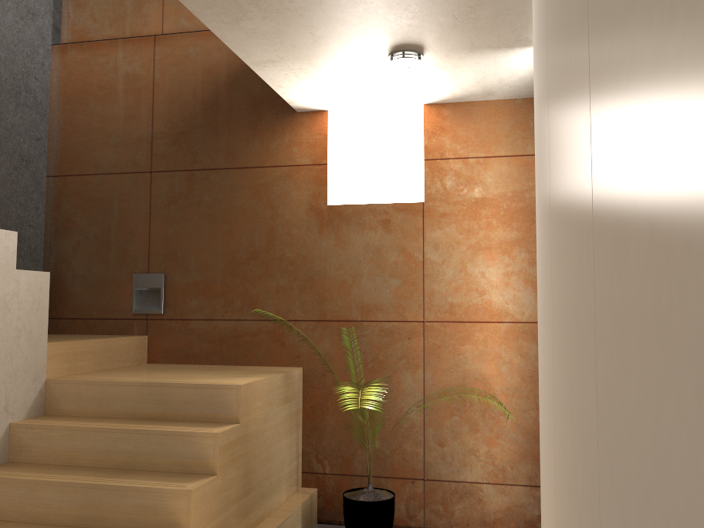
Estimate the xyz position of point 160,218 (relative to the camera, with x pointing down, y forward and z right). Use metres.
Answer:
(-0.30, 4.49, -1.26)

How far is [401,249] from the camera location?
13.5 feet

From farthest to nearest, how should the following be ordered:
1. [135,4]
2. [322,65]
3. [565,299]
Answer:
[135,4] → [322,65] → [565,299]

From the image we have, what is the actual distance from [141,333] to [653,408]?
4.28 metres

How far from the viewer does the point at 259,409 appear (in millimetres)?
3474

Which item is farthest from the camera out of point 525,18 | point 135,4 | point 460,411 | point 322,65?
point 135,4

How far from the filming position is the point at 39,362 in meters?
3.42

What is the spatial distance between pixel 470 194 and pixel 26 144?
115 inches

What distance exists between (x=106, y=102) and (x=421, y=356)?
8.89 feet

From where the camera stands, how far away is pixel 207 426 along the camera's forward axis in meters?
3.14

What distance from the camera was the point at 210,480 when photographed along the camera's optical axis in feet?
9.49

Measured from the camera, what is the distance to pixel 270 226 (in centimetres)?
432

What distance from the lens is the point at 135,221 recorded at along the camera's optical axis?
178 inches

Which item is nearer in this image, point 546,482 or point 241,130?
point 546,482

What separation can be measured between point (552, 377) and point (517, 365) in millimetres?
2358

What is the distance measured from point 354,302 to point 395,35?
1.67 metres

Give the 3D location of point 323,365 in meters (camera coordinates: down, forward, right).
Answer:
(0.62, 4.18, -0.17)

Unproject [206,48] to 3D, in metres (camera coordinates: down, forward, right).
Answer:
(-1.42, 4.49, -0.96)

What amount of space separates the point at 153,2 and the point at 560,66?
4.12 meters

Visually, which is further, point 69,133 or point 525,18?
point 69,133

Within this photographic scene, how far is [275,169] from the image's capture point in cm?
433

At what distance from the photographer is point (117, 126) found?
4601 mm

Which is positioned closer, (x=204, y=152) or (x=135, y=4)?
(x=204, y=152)
